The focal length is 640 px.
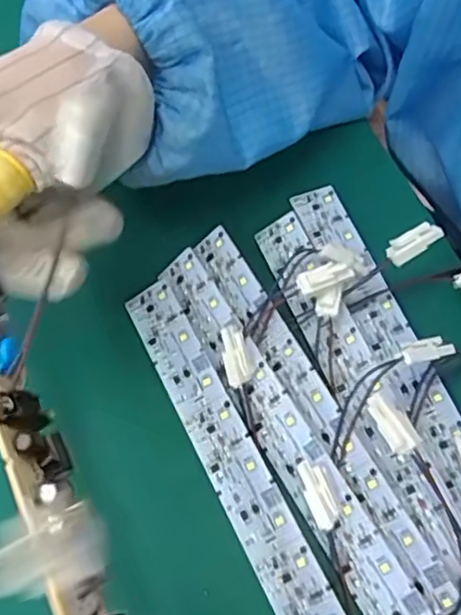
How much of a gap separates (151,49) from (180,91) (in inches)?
0.88

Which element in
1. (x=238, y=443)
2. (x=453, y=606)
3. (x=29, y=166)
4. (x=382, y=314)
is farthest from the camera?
(x=382, y=314)

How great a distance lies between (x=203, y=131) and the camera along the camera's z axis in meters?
0.269

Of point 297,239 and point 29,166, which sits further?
point 297,239

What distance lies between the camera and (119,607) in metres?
0.255

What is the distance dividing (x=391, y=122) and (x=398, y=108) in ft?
0.040

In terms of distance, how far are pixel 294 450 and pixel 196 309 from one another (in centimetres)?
7.9

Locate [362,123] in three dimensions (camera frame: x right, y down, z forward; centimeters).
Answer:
(7.7, -10.9, 37.4)

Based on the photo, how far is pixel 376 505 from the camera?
0.269 meters

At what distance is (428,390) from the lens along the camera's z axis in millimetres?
294

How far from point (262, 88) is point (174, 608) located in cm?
23.1

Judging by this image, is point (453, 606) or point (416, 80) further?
point (416, 80)

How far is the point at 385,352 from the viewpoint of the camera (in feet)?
0.992

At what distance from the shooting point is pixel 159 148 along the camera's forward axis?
0.921ft

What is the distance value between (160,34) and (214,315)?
0.127 m

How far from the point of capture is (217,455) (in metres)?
0.282

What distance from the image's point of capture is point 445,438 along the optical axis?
28.7cm

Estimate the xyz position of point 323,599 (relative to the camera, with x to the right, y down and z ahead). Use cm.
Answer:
(3.5, 10.9, 25.5)

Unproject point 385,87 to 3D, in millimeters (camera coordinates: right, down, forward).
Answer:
(93, -134, 383)

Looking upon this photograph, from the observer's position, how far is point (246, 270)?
12.20 inches

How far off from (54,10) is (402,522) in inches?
10.35

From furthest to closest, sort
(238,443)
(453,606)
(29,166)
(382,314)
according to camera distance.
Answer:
(382,314) > (238,443) > (453,606) > (29,166)

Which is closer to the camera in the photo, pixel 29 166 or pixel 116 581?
pixel 29 166
